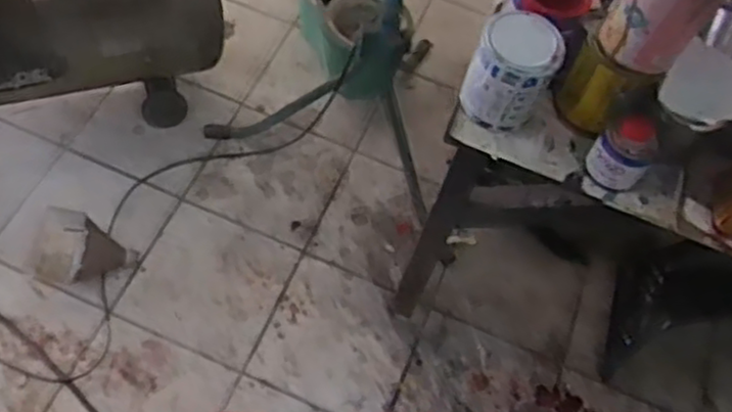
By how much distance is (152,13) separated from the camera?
1630 mm

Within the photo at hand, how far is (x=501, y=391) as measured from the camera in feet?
5.721

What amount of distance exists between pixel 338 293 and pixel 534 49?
91.9 cm

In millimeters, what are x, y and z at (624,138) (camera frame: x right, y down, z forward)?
(354, -93, 1054)

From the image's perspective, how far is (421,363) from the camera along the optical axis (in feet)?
5.614

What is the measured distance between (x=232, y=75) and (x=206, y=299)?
27.77 inches

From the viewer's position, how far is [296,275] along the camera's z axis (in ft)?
5.845

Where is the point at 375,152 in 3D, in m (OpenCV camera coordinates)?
(0.025, -0.142, 2.022)

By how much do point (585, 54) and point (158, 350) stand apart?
108.2 cm

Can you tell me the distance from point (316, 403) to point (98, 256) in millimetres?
580

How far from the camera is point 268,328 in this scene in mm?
1697

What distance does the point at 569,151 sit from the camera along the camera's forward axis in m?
1.127

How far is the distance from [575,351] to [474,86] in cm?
101.8

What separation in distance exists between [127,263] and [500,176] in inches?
35.91

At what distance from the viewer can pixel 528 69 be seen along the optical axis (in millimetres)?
996

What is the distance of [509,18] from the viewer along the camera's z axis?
990 mm

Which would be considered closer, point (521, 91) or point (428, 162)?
point (521, 91)

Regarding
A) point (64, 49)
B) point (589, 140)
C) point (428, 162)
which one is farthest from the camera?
point (428, 162)

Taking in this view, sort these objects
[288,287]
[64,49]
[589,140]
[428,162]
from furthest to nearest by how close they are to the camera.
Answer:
[428,162]
[288,287]
[64,49]
[589,140]

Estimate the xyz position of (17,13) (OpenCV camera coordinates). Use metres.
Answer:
(-0.703, -0.388, 1.505)

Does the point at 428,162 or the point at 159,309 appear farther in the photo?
the point at 428,162

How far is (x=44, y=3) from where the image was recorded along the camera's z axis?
1.509 m
